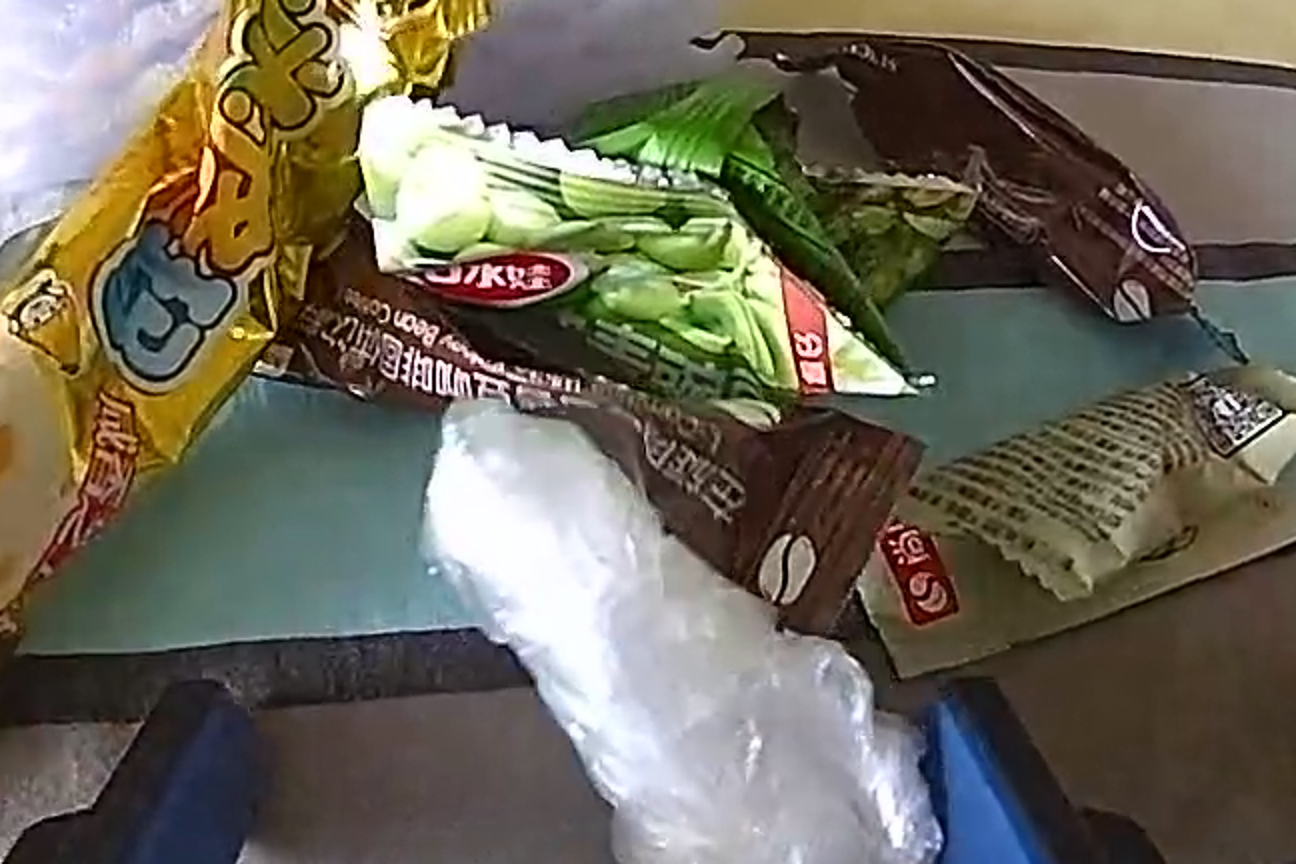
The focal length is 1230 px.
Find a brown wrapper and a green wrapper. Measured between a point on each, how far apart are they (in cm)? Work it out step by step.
Brown wrapper: pixel (785, 507), depth ≈ 12.8 cm
Green wrapper: pixel (653, 263), depth ≈ 12.6 cm
Offset in the image plane ≈ 2.9 cm
Depth offset = 12.8 - 12.6 = 0.2 cm
Straight-line distance = √(offset in the image plane² + depth offset²) = √(2.9² + 0.2²) = 2.9 cm
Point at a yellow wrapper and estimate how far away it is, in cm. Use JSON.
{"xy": [97, 353], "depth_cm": 11.8}
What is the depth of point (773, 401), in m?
0.131
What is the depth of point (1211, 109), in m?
0.226
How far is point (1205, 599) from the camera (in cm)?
15.5
